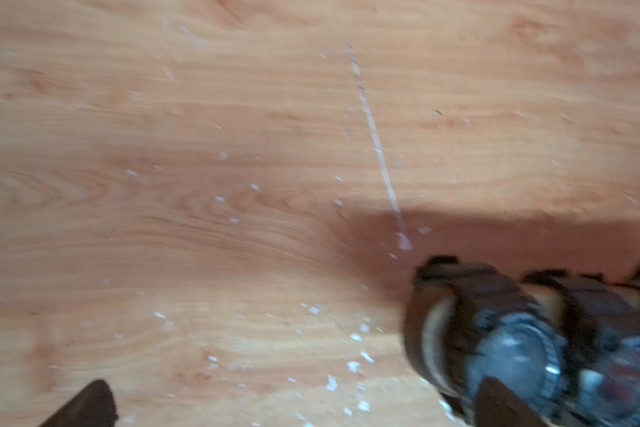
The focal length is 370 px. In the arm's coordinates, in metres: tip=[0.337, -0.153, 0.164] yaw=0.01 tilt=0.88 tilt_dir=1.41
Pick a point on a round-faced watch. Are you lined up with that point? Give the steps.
Round-faced watch: pixel (477, 330)
Going straight down, the gripper lands at: (244, 370)
Error right in the image ≈ 0.092 m
Error up in the image ≈ 0.018 m
Image right, in the arm's axes = (cos(yaw), sin(yaw)) = (cos(0.01), sin(0.01)) = (1.000, 0.010)
Image up, in the arm's axes = (-sin(yaw), cos(yaw)) = (-0.010, 1.000)
Move = error right × image right + error up × image up = 0.092 × (1.000, 0.010) + 0.018 × (-0.010, 1.000) = (0.092, 0.019) m
New position = tip + move = (0.337, -0.153) + (0.092, 0.019) = (0.429, -0.134) m
Distance to move = √(0.092² + 0.019²) = 0.094 m
Lined up (within 0.02 m)? 0.094 ≥ 0.02, so no
